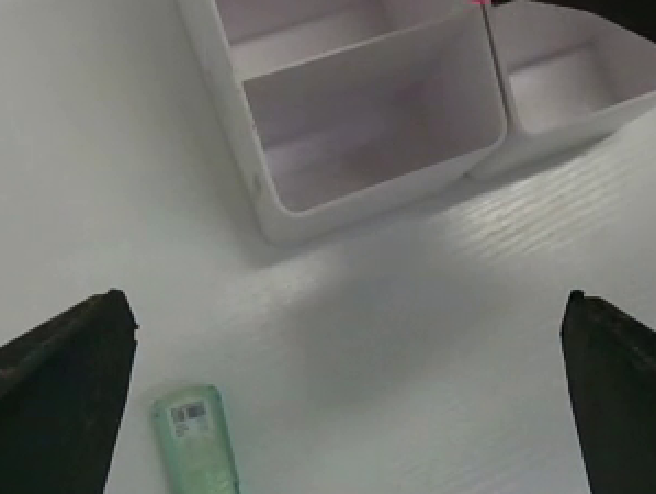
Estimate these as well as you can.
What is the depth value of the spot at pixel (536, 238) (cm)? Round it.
Approximately 39 cm

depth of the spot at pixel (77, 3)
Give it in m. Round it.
Approximately 0.38 m

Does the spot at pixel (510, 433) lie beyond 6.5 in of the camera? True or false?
True

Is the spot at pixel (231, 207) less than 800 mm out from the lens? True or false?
True

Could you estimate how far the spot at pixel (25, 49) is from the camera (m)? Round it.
Approximately 0.38 m

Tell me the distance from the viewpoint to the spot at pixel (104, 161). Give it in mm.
Approximately 374 mm

